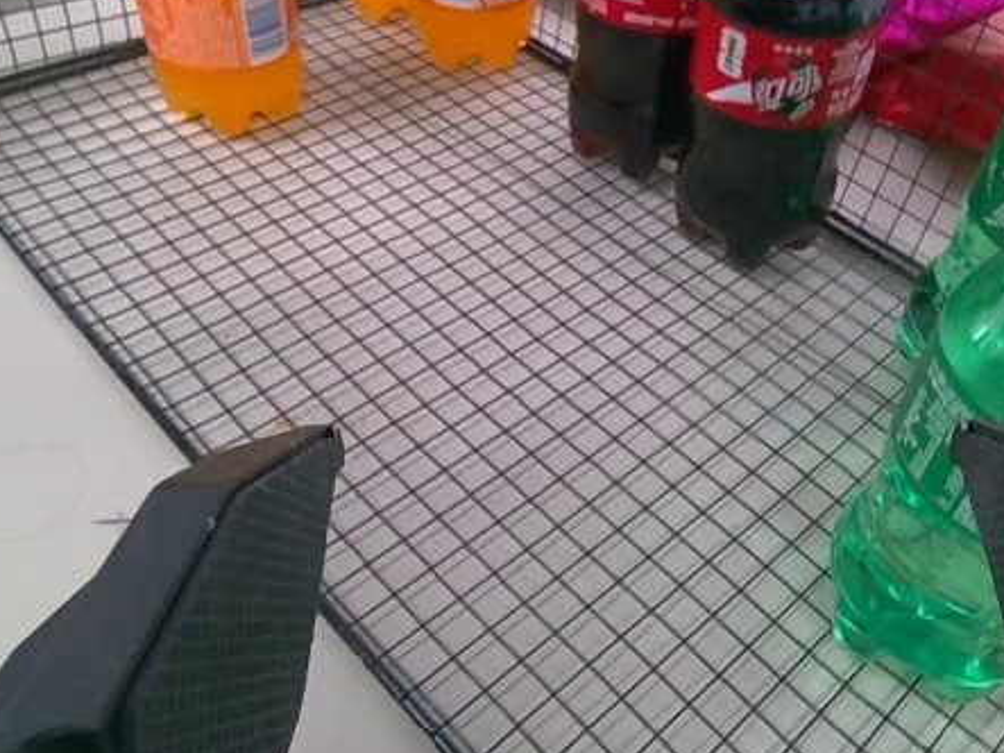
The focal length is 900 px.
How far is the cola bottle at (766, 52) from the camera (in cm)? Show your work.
Real size: about 5.8 cm
Endpoints: (696, 35), (866, 77)
Size in the image = sqrt((866 - 696)^2 + (77 - 35)^2) = 175 px
Depth = focal length * real size / size in the image = 900 * 5.8 / 175 = 29.8 cm
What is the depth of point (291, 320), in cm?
31.6
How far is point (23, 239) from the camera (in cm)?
33.0
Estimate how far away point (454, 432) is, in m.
0.290
